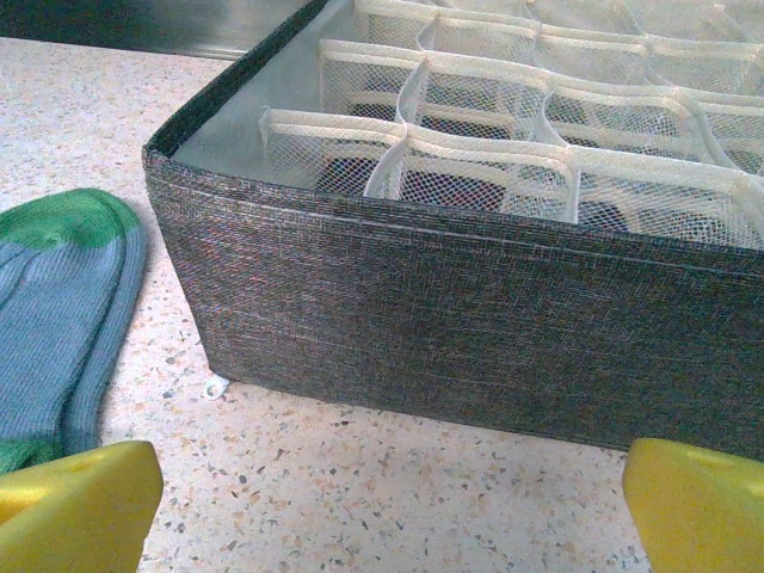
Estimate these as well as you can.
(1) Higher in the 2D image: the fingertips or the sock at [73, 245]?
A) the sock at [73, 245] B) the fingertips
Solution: A) the sock at [73, 245]
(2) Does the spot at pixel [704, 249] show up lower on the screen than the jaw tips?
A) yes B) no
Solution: B) no
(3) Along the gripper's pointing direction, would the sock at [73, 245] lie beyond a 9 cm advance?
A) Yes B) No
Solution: A) Yes
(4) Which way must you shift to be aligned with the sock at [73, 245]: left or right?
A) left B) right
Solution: A) left
